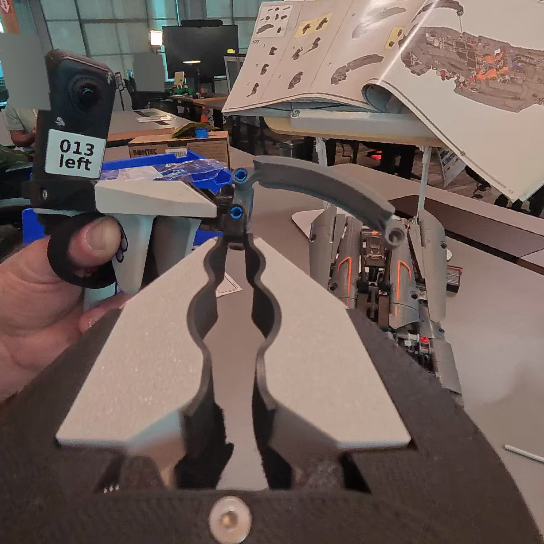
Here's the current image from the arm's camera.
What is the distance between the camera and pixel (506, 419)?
About 28.9 cm.
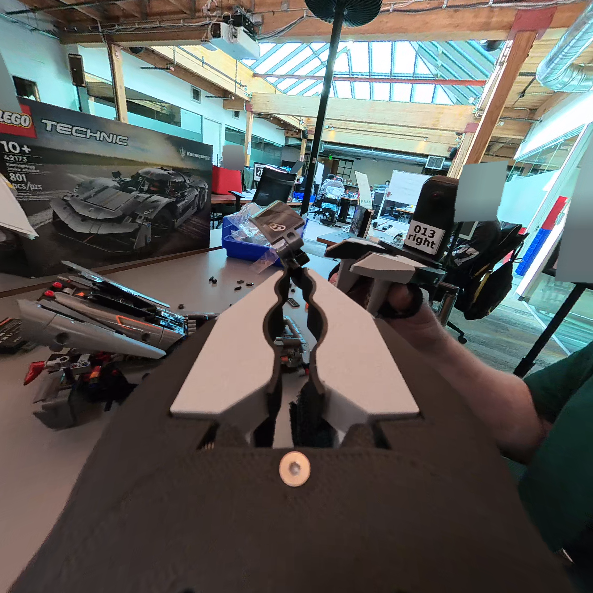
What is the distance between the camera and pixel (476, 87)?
About 463.9 cm.
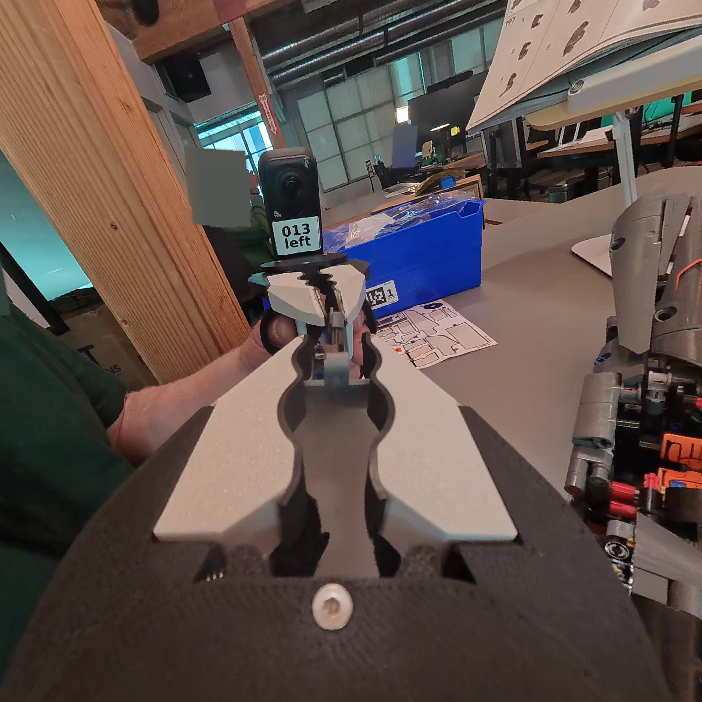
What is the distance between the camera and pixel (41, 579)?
About 19.0 cm.
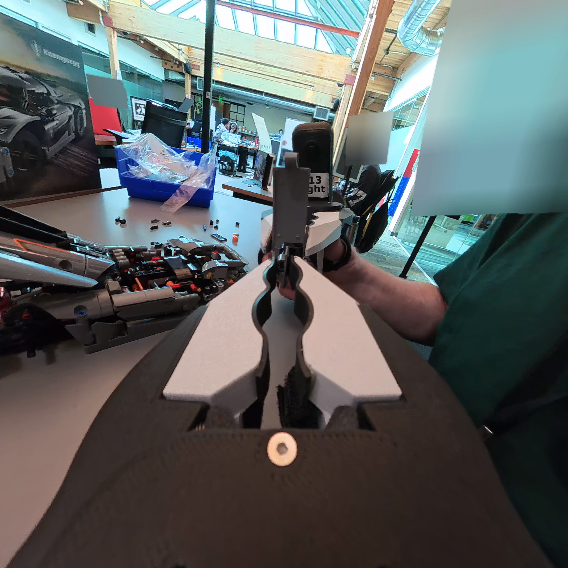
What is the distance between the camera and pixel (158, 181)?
About 54.9 cm.
